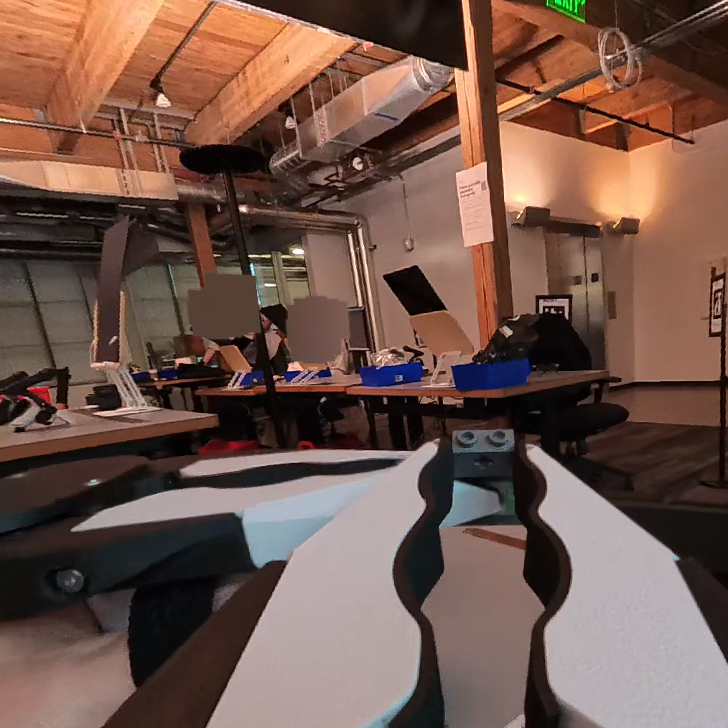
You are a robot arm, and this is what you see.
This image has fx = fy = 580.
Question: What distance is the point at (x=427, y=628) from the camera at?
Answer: Approx. 0.076 meters

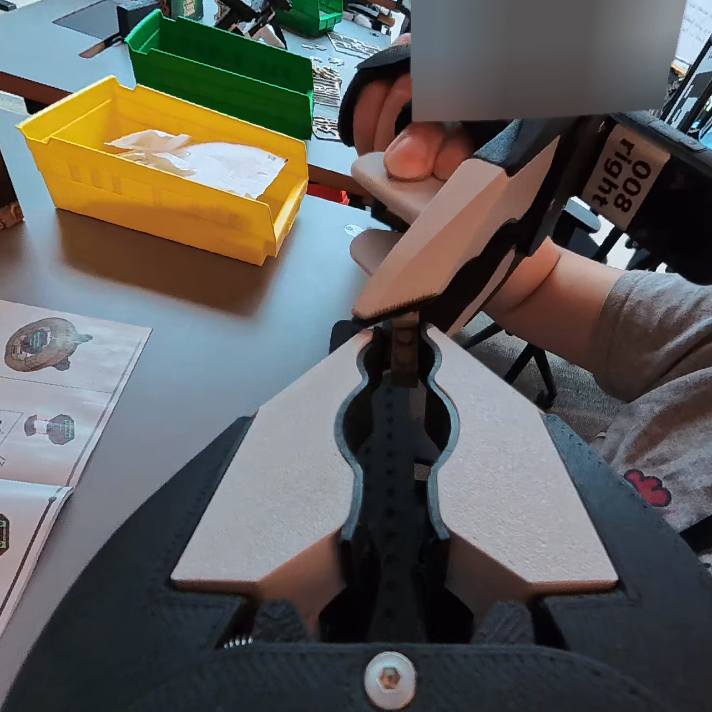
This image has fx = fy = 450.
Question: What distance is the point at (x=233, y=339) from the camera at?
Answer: Approx. 0.544 meters

